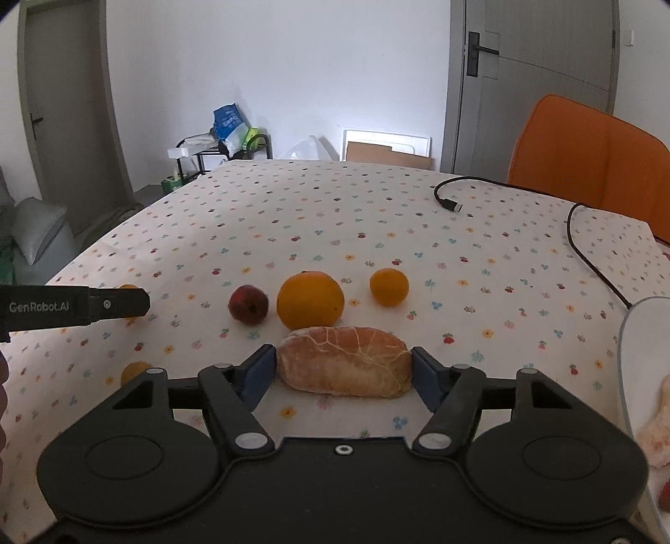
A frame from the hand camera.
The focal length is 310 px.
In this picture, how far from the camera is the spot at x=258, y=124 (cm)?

169

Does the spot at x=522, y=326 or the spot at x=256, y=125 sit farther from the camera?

spot at x=256, y=125

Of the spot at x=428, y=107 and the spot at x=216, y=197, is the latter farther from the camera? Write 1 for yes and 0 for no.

0

